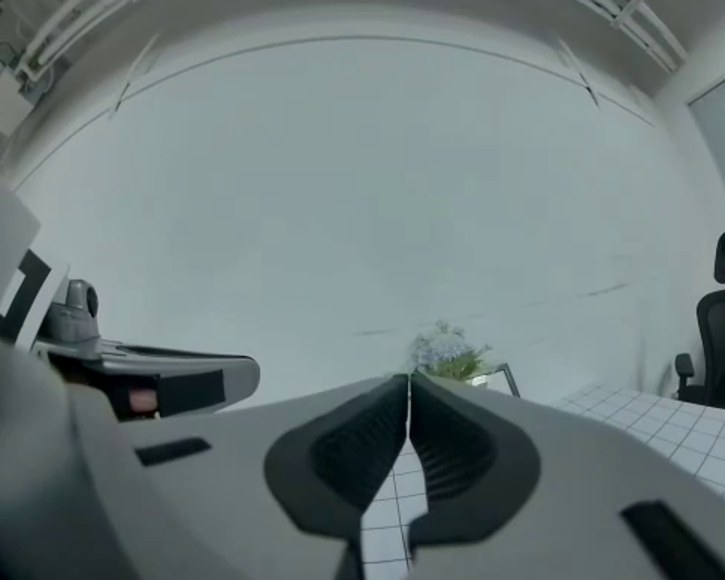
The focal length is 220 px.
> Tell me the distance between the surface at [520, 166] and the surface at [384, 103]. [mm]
507 mm
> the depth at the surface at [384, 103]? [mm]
593 mm
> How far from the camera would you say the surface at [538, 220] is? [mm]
552 mm
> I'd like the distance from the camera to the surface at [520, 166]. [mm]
564 mm
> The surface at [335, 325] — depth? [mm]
564 mm
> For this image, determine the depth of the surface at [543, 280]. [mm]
543 mm
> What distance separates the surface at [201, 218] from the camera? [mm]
595 mm
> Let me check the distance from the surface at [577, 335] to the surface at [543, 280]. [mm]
238 mm
